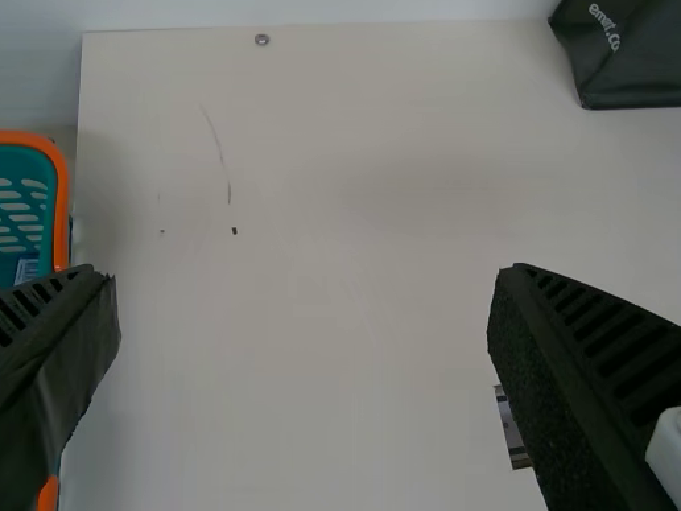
### What depth would a depth sensor at the camera report for the thin curved scratch? Not visible? Then just say unknown.
0.454 m

### Say the depth of the table at (314, 349). Not visible? Then just say unknown.
0.399 m

### screw visible? Yes or no?
yes

### Looking at this photo, what's the depth of pixel (313, 337)?
0.402 m

### How far does the camera sit from the dark bag? Not visible? Then just say unknown.
0.452 m

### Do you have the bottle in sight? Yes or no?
no

